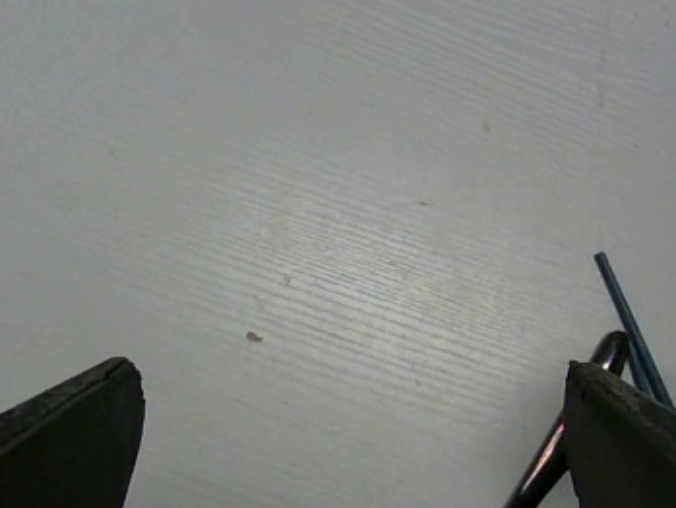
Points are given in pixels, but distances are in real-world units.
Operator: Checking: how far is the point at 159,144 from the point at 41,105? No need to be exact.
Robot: 6 centimetres.
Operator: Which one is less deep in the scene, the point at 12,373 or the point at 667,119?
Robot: The point at 12,373.
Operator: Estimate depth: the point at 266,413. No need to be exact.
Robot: 34 centimetres.
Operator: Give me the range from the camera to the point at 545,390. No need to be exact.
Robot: 35 centimetres.
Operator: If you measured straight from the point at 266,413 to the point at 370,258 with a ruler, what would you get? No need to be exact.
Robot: 9 centimetres.
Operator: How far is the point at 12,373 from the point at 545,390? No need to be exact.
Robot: 24 centimetres.
